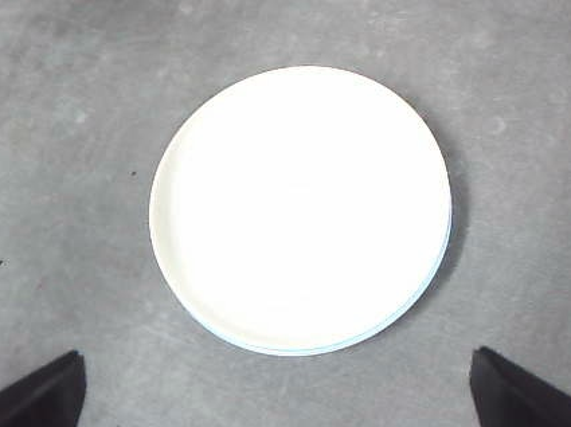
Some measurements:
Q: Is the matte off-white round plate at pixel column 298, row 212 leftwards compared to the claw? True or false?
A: False
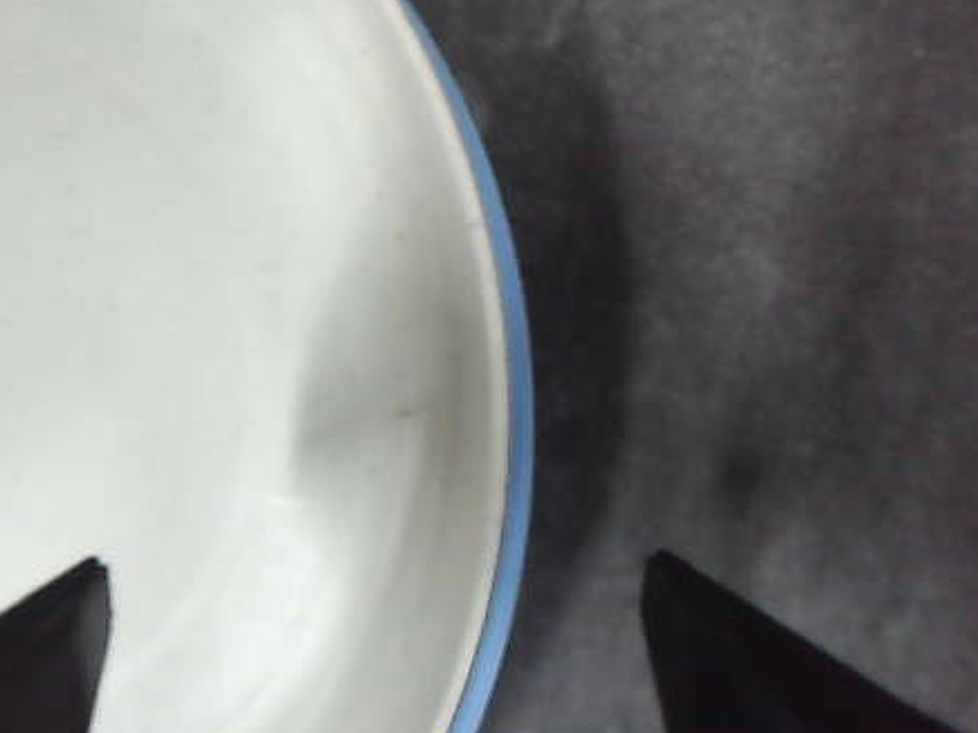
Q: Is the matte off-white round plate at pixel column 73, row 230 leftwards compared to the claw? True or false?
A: True
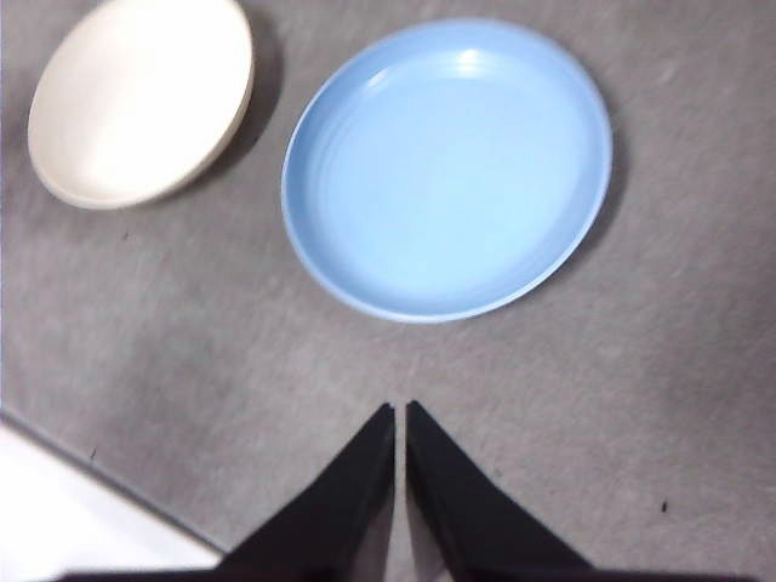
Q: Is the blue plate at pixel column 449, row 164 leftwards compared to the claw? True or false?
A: False
